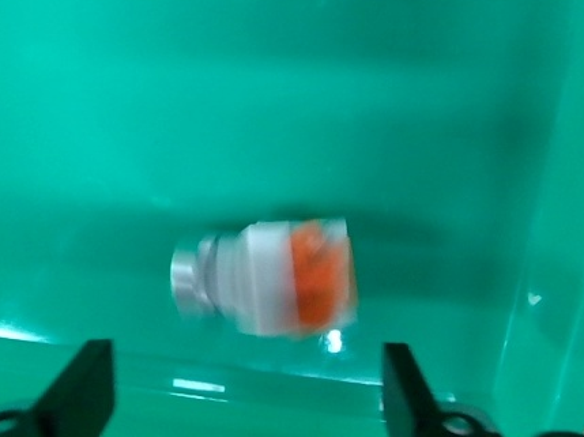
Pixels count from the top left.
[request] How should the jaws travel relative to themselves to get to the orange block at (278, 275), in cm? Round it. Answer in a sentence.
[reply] Shift 1 centimetre right, 2 centimetres up and 4 centimetres forward.
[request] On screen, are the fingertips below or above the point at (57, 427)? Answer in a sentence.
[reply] The fingertips appear above the point at (57, 427) in the shot.
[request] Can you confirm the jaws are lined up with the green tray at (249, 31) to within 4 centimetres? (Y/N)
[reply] N
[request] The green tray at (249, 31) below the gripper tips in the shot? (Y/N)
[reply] N.
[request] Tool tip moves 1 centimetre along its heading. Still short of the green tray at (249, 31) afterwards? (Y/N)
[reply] Y
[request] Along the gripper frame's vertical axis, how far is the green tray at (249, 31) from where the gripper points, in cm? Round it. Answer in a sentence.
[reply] The TCP, moving up or down in the gripper's own frame to center on the green tray at (249, 31), needs to go 10 centimetres up.
